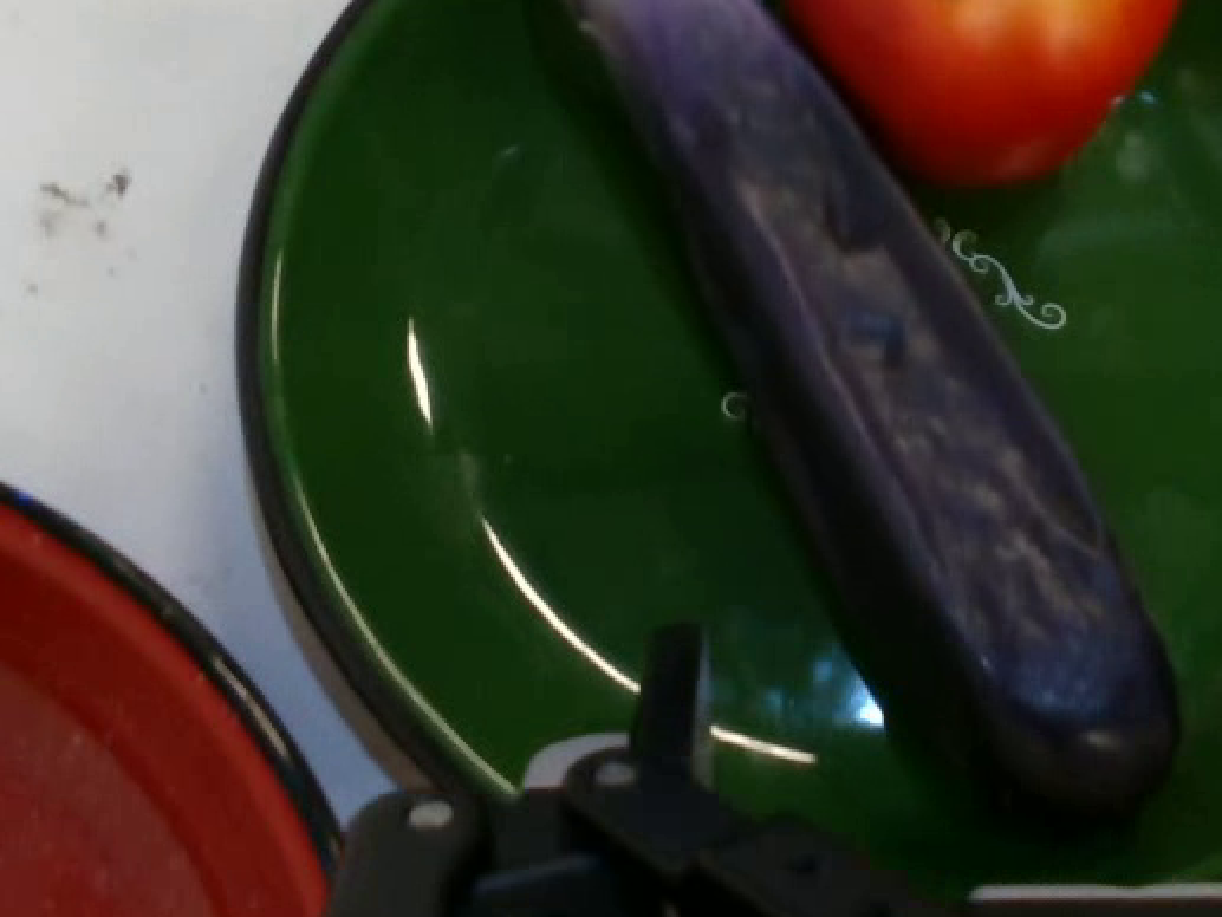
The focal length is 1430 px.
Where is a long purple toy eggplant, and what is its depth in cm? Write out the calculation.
Position in the image: (899, 393)
Endpoints: (738, 366), (951, 265)
Apparent size = √((951 − 738)² + (366 − 265)²) = 236 px
Physical size ≈ 4.2 cm
Distance = focal length × physical size / apparent size = 1430 × 4.2 / 236 = 25.4 cm
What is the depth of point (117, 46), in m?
0.30
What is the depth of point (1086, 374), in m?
0.28
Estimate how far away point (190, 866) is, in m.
0.23
